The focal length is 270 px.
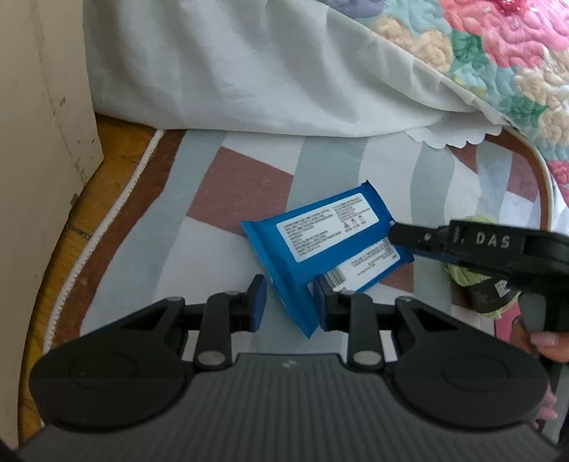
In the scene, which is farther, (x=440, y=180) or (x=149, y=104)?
(x=440, y=180)

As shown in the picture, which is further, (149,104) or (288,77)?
(288,77)

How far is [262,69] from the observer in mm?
178

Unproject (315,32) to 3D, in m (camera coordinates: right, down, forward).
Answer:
(0.021, -0.141, 0.163)

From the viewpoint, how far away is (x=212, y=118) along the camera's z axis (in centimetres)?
19.2

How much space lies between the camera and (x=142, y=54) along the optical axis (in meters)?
0.136

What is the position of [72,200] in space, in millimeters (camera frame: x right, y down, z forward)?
(-143, -13, 134)

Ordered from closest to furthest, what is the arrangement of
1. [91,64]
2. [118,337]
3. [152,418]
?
[152,418]
[118,337]
[91,64]

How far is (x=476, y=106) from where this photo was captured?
236 mm

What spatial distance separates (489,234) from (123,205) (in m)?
0.228

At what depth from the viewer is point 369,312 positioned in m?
0.084

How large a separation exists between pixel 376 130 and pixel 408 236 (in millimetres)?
134

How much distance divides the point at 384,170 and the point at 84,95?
0.887ft

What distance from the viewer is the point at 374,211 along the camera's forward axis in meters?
0.220

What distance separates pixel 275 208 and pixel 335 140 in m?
0.103

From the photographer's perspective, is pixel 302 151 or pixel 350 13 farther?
pixel 302 151

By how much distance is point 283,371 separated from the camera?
0.187ft

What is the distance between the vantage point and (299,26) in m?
0.157

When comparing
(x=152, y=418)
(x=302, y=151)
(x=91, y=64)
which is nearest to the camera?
(x=152, y=418)

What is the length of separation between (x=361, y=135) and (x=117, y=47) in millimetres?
234

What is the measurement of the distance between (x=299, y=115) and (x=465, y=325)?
20.2cm

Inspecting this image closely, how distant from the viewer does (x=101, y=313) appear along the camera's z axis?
0.400 feet

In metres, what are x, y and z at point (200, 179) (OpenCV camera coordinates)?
(-0.064, -0.029, 0.187)
